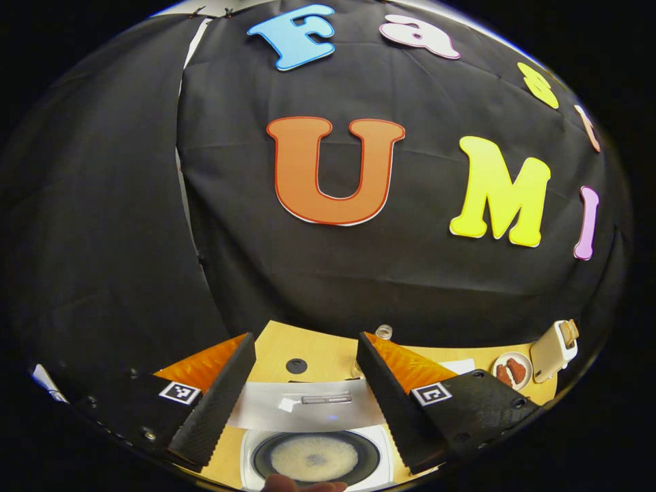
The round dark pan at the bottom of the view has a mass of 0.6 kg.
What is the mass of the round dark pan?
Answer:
The round dark pan has a mass of 0.6 kg.
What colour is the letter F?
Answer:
The letter F is blue.
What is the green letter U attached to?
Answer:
The letter U is orange-brown rather than green, and it is attached to the black cloth.
Please determine how far apart the spot at [326, 355] and the surface at [406, 308] are. Reply in plain English.
Answer:
I'd say 252mm.
distance from the surface at [262, 199] to the surface at [327, 283]? Reply in plain English.
Answer:
Estimated: 287mm.
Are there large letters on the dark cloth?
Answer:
Yes, there are.
